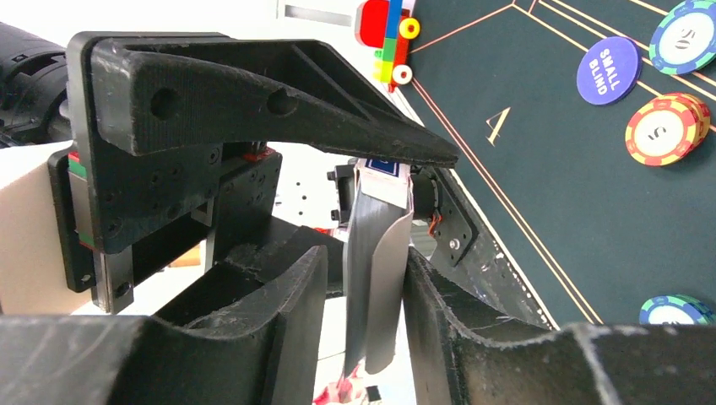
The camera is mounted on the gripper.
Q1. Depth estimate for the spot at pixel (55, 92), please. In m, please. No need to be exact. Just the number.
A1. 0.13

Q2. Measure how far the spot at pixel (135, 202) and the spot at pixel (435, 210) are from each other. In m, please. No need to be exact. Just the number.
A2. 0.42

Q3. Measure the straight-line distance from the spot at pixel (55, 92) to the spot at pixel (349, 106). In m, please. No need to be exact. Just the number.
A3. 0.11

